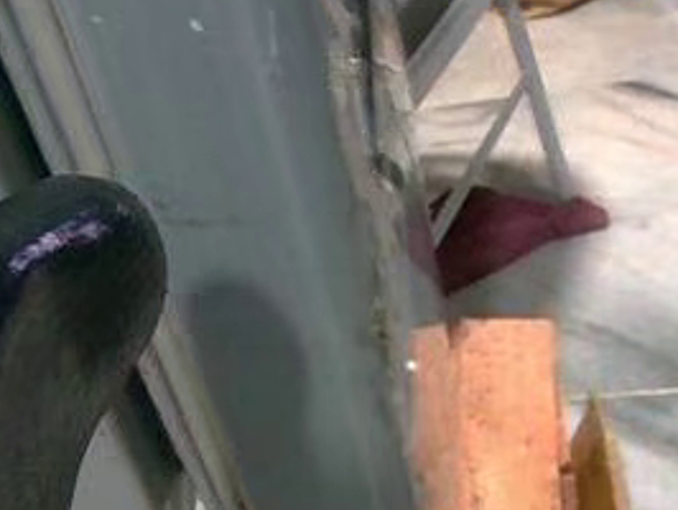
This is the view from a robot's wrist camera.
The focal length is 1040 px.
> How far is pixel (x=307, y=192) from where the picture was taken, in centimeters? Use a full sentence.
The distance from the camera to pixel (x=307, y=192) is 14.4 centimetres.
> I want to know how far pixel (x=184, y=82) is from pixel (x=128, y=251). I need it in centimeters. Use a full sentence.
distance from pixel (x=184, y=82) to pixel (x=128, y=251) is roughly 4.1 centimetres
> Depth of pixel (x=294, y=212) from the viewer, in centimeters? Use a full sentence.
The distance from the camera to pixel (x=294, y=212) comes out to 14.5 centimetres.
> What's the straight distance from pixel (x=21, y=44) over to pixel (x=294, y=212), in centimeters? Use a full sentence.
The distance from pixel (x=21, y=44) to pixel (x=294, y=212) is 4.3 centimetres.
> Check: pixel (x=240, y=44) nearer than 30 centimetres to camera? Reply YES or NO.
YES
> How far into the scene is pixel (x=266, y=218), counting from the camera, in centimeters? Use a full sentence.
The z-distance from the camera to pixel (x=266, y=218) is 14.5 centimetres.
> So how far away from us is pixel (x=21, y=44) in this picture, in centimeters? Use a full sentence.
The range from the camera to pixel (x=21, y=44) is 12.6 centimetres.
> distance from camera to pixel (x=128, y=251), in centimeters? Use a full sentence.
In camera coordinates, pixel (x=128, y=251) has a depth of 9.6 centimetres.
